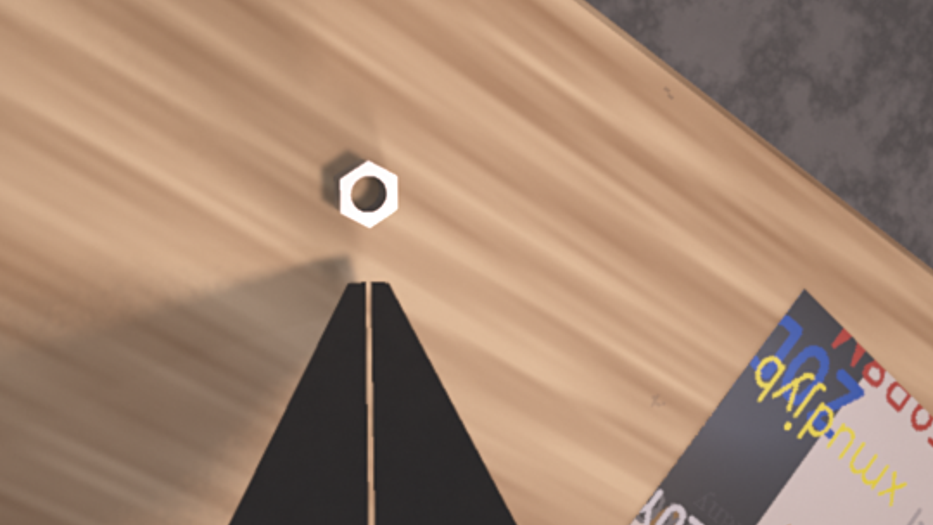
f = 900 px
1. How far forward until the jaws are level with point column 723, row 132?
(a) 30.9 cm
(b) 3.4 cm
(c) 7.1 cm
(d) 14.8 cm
(b)
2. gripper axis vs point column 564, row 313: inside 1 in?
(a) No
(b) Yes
(a)
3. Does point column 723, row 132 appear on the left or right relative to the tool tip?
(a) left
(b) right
(b)
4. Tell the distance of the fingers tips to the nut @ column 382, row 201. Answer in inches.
0.7 in.
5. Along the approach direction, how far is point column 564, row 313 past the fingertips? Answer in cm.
1.0 cm.
